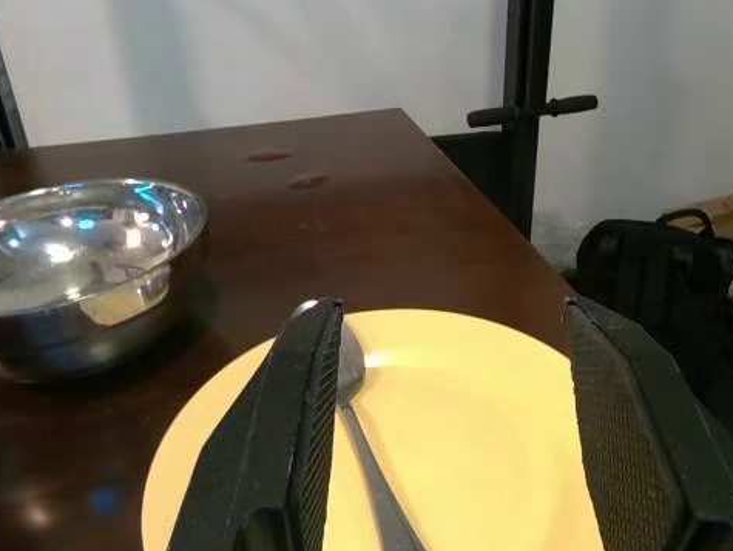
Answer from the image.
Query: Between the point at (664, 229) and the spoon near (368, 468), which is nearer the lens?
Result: The spoon near (368, 468).
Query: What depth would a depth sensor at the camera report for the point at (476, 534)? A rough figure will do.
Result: 10 inches.
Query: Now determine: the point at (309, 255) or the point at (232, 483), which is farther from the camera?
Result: The point at (309, 255).
